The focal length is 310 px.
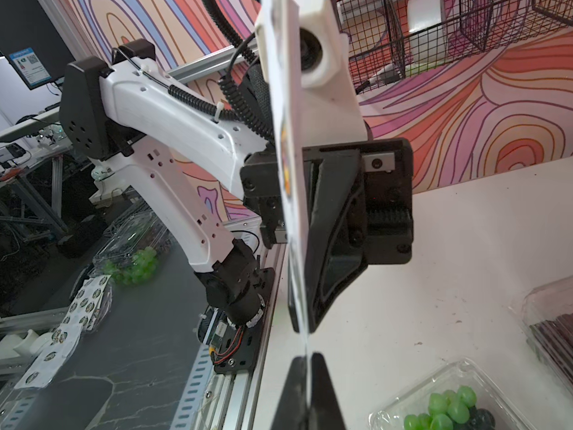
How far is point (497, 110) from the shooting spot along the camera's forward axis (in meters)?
0.606

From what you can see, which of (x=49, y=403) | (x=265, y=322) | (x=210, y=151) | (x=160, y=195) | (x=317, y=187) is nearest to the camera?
(x=317, y=187)

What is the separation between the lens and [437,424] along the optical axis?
309 millimetres

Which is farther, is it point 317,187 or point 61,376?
point 61,376

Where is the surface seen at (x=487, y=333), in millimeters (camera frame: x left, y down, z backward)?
(-270, 147, -396)

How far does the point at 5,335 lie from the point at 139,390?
519 millimetres

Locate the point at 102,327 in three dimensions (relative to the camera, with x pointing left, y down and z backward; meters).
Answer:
(0.392, 0.223, -0.714)

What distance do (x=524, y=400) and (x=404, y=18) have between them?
1.811 ft

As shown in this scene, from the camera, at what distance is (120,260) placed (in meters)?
0.772

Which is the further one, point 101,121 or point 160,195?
point 160,195

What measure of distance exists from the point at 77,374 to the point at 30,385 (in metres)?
0.076

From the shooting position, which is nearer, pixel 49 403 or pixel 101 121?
pixel 101 121

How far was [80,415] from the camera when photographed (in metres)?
0.558

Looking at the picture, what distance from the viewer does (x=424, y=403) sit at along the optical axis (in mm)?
364

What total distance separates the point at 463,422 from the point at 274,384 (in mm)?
252

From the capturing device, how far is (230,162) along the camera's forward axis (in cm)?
31.2

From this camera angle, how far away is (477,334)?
40.2 cm

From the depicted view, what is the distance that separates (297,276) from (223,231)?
39.6cm

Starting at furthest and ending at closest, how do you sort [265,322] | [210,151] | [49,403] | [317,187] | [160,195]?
[49,403] > [265,322] > [160,195] > [210,151] > [317,187]

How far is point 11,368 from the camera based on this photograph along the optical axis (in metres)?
0.696

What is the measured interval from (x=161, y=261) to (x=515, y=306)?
759 millimetres

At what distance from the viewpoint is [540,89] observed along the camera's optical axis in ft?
1.871

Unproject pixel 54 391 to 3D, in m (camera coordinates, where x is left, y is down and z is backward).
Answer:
(0.424, 0.301, -0.623)
